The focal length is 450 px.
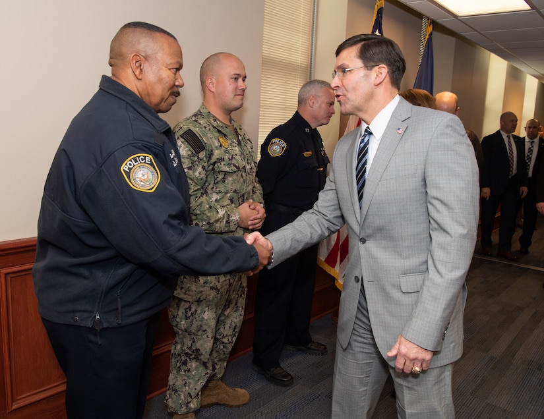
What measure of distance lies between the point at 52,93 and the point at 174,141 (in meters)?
0.79

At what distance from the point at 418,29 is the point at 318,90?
2.68 meters

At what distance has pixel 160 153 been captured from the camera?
129cm

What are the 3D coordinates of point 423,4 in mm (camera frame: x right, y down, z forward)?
(1416, -1917, 4168)

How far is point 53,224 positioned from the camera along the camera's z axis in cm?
124

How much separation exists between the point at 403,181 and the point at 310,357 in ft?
6.50

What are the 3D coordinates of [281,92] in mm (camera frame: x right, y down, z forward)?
(80, -944, 3602)

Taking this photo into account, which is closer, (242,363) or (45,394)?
(45,394)

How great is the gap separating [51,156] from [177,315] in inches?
36.0

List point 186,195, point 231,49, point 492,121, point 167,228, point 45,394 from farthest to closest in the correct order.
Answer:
1. point 492,121
2. point 231,49
3. point 45,394
4. point 186,195
5. point 167,228

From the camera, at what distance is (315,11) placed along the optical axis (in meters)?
3.69

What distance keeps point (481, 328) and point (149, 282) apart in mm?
3079

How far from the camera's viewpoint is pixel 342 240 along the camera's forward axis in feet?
10.6

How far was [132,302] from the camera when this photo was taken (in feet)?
4.33

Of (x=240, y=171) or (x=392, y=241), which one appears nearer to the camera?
(x=392, y=241)

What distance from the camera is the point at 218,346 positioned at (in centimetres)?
234

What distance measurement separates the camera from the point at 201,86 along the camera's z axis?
96.4 inches

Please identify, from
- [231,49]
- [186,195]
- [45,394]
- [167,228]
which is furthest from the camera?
[231,49]

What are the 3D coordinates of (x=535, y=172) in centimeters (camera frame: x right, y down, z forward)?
(332, -46, 564)

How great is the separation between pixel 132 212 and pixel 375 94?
848 millimetres

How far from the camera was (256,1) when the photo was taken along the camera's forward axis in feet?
9.07

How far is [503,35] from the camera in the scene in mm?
5285
